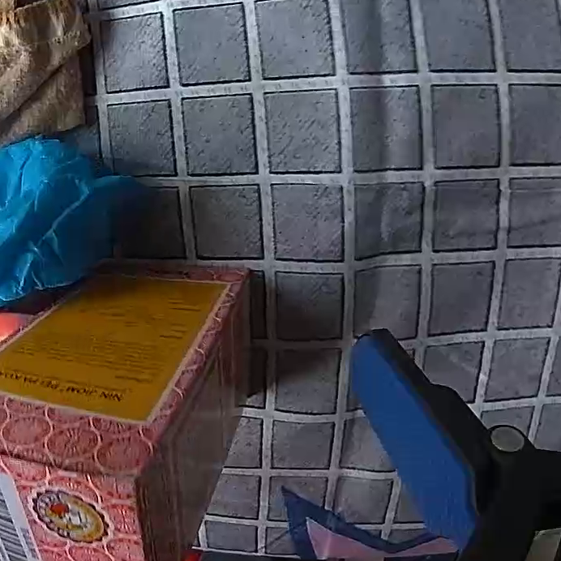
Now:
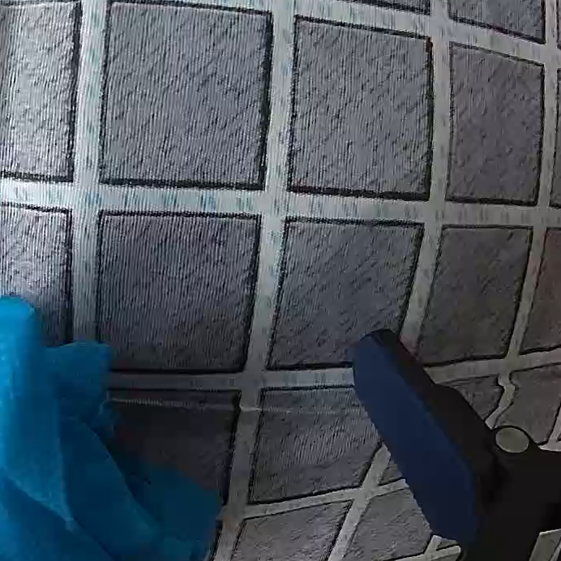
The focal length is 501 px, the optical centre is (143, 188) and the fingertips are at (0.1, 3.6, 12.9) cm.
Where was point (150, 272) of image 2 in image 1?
[454, 113]
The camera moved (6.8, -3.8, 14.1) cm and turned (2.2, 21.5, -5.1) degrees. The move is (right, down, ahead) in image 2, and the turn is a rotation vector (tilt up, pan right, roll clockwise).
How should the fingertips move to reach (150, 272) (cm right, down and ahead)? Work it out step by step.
Same point in image 1: (454, 113)
Lens distortion: too large to triangulate
Estimated depth ~ 11.9 cm
Right of the camera = (x - centre x) * depth / focal length = (150 - 143) * 11.9 / 501 = 0.2 cm
Down from the camera = (y - centre y) * depth / focal length = (272 - 188) * 11.9 / 501 = 2.0 cm
From the fingertips = (right, down, depth) - fingertips = (0.2, 2.0, 11.9) - (0.1, 3.6, 12.9) = (0.1, -1.6, -1.0) cm
Would closing now pinch that exact spot? no
